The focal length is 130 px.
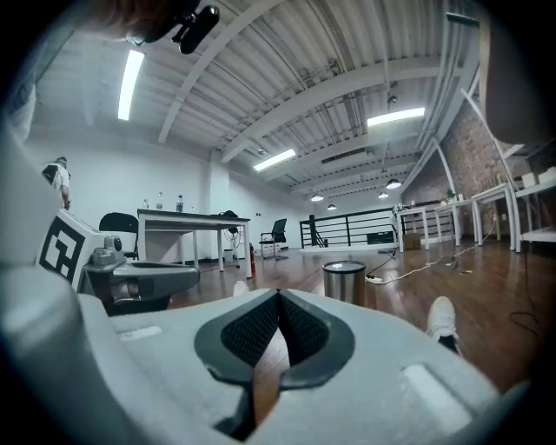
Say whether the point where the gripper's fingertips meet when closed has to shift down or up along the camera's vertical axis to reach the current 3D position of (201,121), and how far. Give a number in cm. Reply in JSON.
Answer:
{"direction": "up", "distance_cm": 226.4}

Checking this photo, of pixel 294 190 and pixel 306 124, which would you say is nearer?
pixel 306 124

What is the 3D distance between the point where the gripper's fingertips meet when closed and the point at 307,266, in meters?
2.04

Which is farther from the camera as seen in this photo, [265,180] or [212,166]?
[265,180]

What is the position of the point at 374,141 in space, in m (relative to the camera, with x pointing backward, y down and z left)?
(-2.623, -2.159, -2.479)

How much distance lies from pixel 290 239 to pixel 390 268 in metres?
4.86

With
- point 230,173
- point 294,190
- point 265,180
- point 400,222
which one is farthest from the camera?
point 294,190

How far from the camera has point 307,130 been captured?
282.2cm

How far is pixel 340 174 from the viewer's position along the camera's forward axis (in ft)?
16.44

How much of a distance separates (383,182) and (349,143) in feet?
14.02

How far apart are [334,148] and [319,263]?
126.78 inches

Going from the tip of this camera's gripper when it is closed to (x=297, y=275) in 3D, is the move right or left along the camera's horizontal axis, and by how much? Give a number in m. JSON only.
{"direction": "right", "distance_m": 0.233}

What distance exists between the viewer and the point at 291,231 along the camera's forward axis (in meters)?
6.11

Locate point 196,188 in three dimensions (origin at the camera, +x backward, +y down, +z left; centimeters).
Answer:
(-286.1, -89.0, 203.3)

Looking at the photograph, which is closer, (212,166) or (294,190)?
(212,166)

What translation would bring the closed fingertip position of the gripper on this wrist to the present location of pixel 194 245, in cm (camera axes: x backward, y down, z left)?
(-176.4, 28.7, 135.5)

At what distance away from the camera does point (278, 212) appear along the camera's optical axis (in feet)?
17.87

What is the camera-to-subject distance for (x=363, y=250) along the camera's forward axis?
9.221 feet

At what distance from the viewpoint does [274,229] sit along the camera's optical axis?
341.4 cm

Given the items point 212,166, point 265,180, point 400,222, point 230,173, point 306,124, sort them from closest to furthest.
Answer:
point 400,222
point 306,124
point 212,166
point 230,173
point 265,180

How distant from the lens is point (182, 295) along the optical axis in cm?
96.2

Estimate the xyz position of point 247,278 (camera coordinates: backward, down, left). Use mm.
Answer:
(-1545, 678, 402)

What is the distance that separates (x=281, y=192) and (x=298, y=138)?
111.84 inches

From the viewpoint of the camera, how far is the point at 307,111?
7.361 ft

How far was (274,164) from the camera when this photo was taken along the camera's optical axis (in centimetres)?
435.8

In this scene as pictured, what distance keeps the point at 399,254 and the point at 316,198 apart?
398.1 cm

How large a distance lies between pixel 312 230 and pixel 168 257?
441.3 cm
